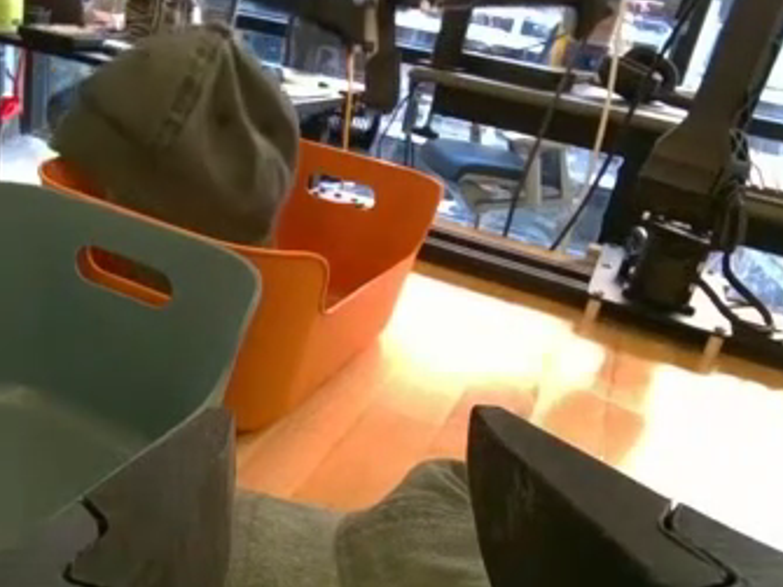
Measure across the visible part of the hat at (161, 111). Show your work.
Physical span ≈ 13.8 cm
Edge pixels: (81, 82), (296, 162)
Span in the image = √((296 − 81)² + (162 − 82)²) = 229 px
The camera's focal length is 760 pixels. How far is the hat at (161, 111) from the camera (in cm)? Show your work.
Depth = focal length × physical span ÷ span in the image = 760 × 13.8 ÷ 229 = 45.8 cm
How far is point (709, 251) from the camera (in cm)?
68.4
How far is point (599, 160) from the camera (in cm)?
114.7
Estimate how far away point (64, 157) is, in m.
0.44
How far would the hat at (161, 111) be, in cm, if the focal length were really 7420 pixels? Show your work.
Depth = focal length × physical span ÷ span in the image = 7420 × 13.8 ÷ 229 = 447.1 cm
